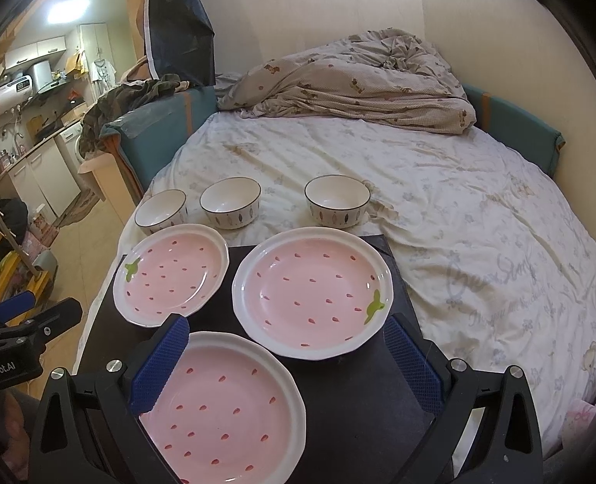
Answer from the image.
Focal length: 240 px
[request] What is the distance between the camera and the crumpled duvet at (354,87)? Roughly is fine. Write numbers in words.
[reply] Eighty-two centimetres.
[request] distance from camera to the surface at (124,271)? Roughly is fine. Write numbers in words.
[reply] Thirty centimetres.
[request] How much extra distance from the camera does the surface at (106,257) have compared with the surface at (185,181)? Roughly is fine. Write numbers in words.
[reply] Fifty centimetres.
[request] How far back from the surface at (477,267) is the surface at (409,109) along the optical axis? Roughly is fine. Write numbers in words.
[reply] Forty-eight centimetres.
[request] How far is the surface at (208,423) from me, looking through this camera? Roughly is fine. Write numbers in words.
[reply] Eighteen centimetres.
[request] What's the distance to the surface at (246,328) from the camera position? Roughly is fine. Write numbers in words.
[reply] Twenty-four centimetres.
